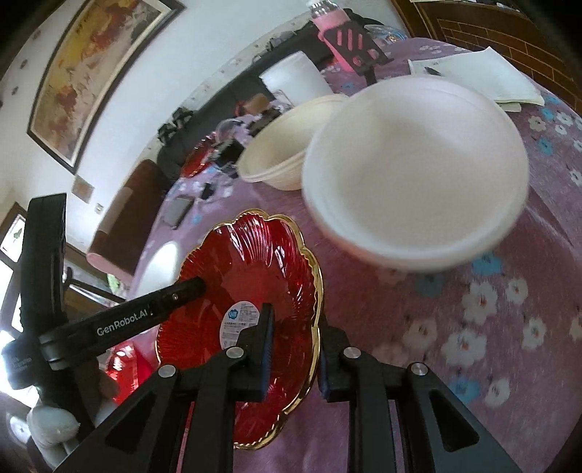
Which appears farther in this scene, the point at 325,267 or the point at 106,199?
the point at 106,199

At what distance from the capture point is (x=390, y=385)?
6.2 cm

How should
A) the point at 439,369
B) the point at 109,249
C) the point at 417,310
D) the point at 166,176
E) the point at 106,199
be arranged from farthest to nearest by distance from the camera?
the point at 106,199 → the point at 166,176 → the point at 109,249 → the point at 417,310 → the point at 439,369

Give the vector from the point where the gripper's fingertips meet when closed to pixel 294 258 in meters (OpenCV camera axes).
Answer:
(0.003, -0.033, 0.000)

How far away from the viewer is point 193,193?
476 millimetres

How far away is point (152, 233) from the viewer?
1.786 feet

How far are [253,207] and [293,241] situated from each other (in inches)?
6.34

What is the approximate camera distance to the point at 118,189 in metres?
1.731

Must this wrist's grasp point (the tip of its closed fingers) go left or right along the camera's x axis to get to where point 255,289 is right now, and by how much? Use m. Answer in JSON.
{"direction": "left", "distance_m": 0.024}

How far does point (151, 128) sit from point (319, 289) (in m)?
1.952

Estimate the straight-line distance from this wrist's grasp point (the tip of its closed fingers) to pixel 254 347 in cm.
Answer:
4.8

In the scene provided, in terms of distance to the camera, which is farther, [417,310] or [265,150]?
[265,150]

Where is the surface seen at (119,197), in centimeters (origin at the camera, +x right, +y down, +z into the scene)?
(-120.4, -38.9, 123.1)

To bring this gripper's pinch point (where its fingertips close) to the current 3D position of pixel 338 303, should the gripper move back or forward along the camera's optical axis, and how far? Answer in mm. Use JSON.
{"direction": "forward", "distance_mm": 22}

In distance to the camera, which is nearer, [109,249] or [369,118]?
[369,118]

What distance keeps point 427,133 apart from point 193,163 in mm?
620

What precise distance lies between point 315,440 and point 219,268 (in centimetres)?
15.0

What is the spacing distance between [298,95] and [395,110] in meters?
0.198

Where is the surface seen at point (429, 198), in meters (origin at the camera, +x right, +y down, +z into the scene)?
(0.105, -0.039, 0.138)

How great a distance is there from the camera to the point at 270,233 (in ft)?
0.488

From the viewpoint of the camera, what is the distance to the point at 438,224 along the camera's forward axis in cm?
12.6

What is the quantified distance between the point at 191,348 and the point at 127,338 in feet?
0.240

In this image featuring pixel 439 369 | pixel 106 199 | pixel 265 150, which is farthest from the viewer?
pixel 106 199

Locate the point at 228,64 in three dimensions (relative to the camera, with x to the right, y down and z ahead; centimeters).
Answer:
(-40.3, -127.2, 108.4)

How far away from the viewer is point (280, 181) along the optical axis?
0.656ft

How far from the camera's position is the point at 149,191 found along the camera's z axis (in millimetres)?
1443

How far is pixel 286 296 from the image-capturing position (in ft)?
0.442
